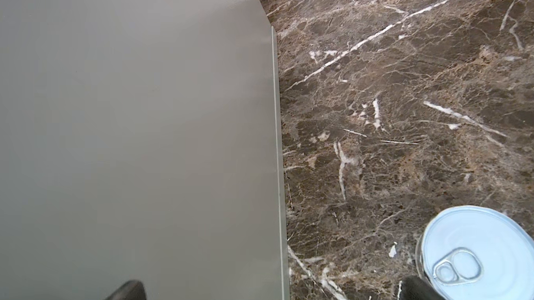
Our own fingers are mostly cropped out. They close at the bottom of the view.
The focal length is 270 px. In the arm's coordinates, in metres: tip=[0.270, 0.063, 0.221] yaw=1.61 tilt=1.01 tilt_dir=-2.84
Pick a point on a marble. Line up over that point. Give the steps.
Marble: at (453, 78)
Going straight down, the gripper lands at: (352, 293)
Error right in the image ≈ 0.149 m
Error up in the image ≈ 0.210 m
Image right, in the arm's axes = (cos(yaw), sin(yaw)) = (cos(1.61), sin(1.61)) = (-0.039, 0.999)
Image up, in the arm's axes = (-sin(yaw), cos(yaw)) = (-0.999, -0.039)
Move = error right × image right + error up × image up = 0.149 × (-0.039, 0.999) + 0.210 × (-0.999, -0.039) = (-0.216, 0.141) m
Target = tip + move = (0.270, 0.063) + (-0.216, 0.141) = (0.054, 0.204) m
Distance to move = √((-0.216)² + 0.141²) = 0.258 m
Lined up to begin with (within 0.02 m)? 0.258 ≥ 0.02, so no
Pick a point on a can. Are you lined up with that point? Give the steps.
Can: at (479, 260)
Going straight down, the gripper lands at: (352, 293)
Error right in the image ≈ 0.103 m
Error up in the image ≈ 0.019 m
Image right, in the arm's axes = (cos(yaw), sin(yaw)) = (cos(1.61), sin(1.61)) = (-0.039, 0.999)
Image up, in the arm's axes = (-sin(yaw), cos(yaw)) = (-0.999, -0.039)
Move = error right × image right + error up × image up = 0.103 × (-0.039, 0.999) + 0.019 × (-0.999, -0.039) = (-0.023, 0.102) m
Target = tip + move = (0.270, 0.063) + (-0.023, 0.102) = (0.247, 0.165) m
Distance to move = √((-0.023)² + 0.102²) = 0.105 m
Lined up (within 0.02 m)? 0.105 ≥ 0.02, so no
